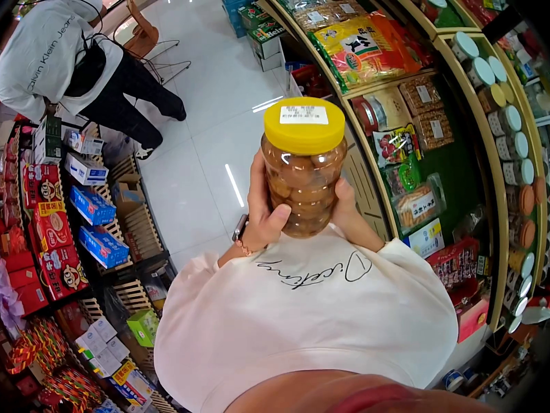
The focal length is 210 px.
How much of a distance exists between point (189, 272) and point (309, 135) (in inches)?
13.38

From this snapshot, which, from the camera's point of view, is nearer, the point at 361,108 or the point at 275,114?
the point at 275,114

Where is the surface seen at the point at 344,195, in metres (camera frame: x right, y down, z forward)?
(0.073, -0.012, 0.214)

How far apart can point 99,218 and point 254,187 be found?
122.1 cm

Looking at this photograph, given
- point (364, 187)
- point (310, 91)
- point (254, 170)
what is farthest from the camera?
point (310, 91)

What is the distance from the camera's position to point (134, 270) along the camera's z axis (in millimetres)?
1110

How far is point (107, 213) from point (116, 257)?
280mm

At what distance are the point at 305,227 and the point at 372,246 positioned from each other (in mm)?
145

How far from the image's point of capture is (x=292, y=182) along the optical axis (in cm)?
19.7

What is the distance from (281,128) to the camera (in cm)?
16.0

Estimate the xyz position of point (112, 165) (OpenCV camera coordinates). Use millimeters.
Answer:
(-1418, -370, 1424)

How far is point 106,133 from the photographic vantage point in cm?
121.6

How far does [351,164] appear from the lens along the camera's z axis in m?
1.152

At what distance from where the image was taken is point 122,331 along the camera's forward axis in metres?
0.935

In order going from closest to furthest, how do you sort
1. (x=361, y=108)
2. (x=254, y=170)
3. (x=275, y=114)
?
(x=275, y=114) → (x=254, y=170) → (x=361, y=108)

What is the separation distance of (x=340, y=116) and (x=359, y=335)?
0.211 meters

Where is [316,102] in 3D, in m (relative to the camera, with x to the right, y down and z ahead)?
(0.039, -0.096, 0.175)

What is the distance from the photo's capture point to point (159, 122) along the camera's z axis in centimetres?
148.3

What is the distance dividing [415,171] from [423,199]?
12.6cm

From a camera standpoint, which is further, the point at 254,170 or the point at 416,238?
the point at 416,238

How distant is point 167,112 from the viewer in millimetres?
1274

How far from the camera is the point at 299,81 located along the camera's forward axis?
116.7 centimetres
